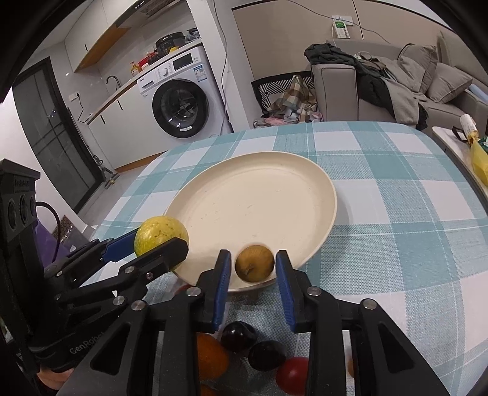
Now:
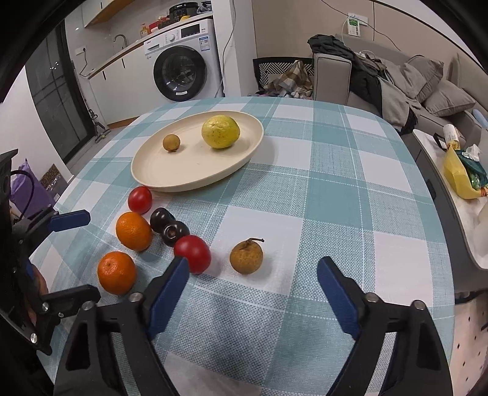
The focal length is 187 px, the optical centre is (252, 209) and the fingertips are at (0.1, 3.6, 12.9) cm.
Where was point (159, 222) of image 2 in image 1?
[239, 340]
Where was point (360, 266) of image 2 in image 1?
[455, 324]
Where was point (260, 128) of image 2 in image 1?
[325, 176]
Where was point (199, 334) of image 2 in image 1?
out of view
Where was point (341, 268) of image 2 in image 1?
[442, 332]
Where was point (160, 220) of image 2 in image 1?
[240, 339]
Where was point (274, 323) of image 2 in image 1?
out of view
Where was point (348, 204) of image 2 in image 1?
[435, 256]
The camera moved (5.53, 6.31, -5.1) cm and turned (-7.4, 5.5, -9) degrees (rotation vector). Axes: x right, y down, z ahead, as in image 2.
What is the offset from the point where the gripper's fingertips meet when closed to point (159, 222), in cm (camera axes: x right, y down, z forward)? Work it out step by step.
Match in image 1: (239, 340)
Lens distortion: too large to triangulate
Depth ≈ 16.3 cm
Right of the camera ≈ -8.9 cm
Down from the camera ≈ 1.2 cm
From the fingertips = (right, down, depth) − fingertips = (-8.9, 1.2, 16.3) − (0.1, 3.6, 12.9) = (-9.0, -2.4, 3.4) cm
Between the fingers? no
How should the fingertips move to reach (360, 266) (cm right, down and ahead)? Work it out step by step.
Match in image 1: (455, 324)
Lens distortion: too large to triangulate
Depth ≈ 13.9 cm
Right of the camera ≈ 9.5 cm
Down from the camera ≈ 5.0 cm
From the fingertips = (right, down, depth) − fingertips = (9.5, 5.0, 13.9) − (0.1, 3.6, 12.9) = (9.4, 1.4, 1.0) cm
Between the fingers? no
